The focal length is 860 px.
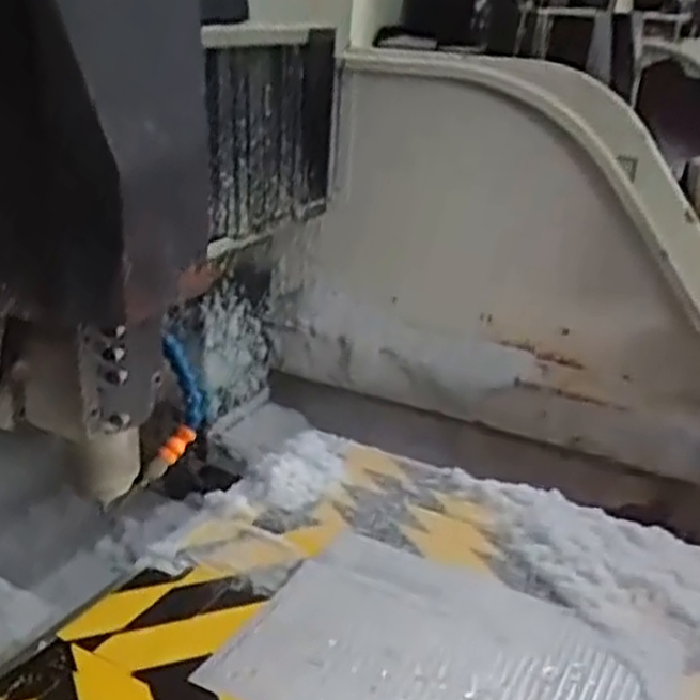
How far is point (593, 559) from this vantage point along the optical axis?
31.03 inches

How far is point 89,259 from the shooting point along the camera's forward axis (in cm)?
52.9

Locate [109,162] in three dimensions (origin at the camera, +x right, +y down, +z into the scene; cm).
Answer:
(-14.3, -11.0, 50.9)

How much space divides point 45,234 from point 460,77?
68.6 centimetres

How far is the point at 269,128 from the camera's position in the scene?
103.6 centimetres

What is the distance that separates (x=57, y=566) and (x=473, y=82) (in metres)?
0.787

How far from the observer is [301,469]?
89.6cm

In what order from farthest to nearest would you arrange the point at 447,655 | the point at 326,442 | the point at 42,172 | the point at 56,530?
the point at 56,530 > the point at 326,442 > the point at 447,655 > the point at 42,172

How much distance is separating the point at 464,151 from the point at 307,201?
0.219 metres

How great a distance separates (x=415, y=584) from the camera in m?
0.765

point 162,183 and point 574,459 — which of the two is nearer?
point 162,183

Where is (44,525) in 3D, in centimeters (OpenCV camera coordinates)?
(-40.1, 22.9, 108.4)

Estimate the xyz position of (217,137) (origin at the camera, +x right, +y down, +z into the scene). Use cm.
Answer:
(-14.7, -23.4, 96.4)

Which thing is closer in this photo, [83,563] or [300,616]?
[300,616]

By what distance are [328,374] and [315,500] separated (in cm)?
39.8

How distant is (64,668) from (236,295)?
0.583 meters

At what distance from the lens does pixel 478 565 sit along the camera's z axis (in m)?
0.788

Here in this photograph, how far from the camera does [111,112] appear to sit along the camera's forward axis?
1.656ft

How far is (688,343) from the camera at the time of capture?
102.3cm

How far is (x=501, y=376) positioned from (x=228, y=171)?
43.5 centimetres

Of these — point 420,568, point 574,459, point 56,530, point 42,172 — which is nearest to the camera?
point 42,172

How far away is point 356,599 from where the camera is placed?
0.731 meters
